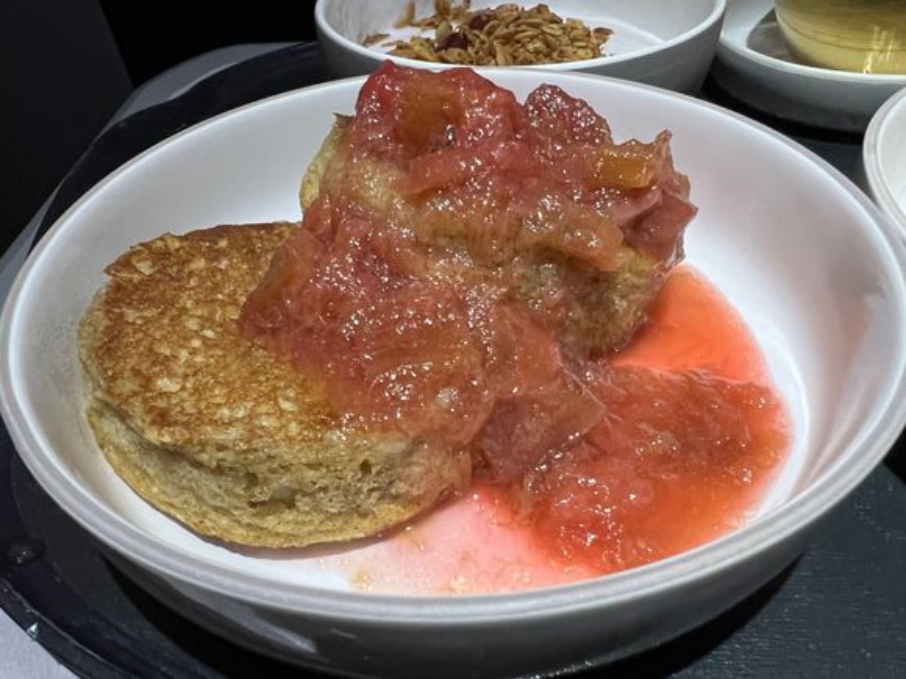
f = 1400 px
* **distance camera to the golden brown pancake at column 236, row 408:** 26.4 cm
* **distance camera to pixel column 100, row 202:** 31.5 cm
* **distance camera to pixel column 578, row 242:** 28.4 cm
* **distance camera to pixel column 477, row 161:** 28.3 cm
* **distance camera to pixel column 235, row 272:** 29.9 cm
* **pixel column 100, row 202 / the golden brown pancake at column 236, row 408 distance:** 7.8 cm
